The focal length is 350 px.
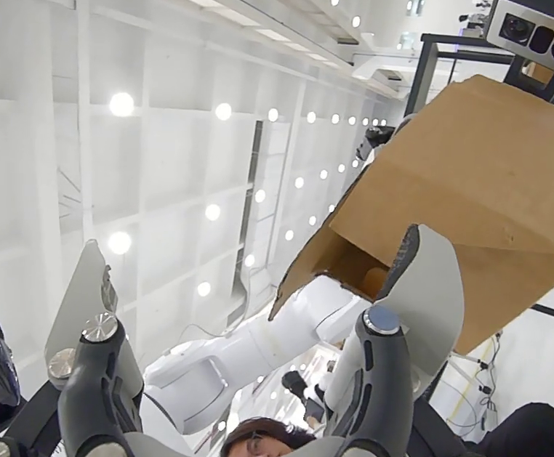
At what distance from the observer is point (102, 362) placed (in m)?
0.078

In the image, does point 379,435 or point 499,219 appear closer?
point 379,435

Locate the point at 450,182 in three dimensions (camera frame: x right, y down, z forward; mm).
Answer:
(64, -17, 135)

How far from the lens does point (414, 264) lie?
10.2 cm

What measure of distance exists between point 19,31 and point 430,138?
12.337 ft

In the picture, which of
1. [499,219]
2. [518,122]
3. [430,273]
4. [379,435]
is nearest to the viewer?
[379,435]

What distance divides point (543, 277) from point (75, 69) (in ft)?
12.827

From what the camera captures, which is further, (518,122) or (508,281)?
(518,122)

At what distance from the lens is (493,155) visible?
0.147 m

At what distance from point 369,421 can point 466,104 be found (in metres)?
0.158

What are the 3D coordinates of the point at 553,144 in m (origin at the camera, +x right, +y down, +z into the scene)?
(0.121, -0.037, 0.155)

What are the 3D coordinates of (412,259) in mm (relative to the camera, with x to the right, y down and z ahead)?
(39, 9, 104)

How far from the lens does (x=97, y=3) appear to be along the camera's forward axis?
120.18 inches

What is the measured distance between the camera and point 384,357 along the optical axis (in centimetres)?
7.9

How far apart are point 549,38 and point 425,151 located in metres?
0.110

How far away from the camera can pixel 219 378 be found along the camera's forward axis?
526mm

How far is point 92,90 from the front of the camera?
3250mm

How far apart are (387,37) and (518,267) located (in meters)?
6.726

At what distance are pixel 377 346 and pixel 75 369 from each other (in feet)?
0.231

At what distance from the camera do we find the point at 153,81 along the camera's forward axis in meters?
3.707

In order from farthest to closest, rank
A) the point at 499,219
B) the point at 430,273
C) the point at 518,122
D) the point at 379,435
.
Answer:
the point at 518,122
the point at 499,219
the point at 430,273
the point at 379,435

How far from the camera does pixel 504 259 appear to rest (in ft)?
0.438
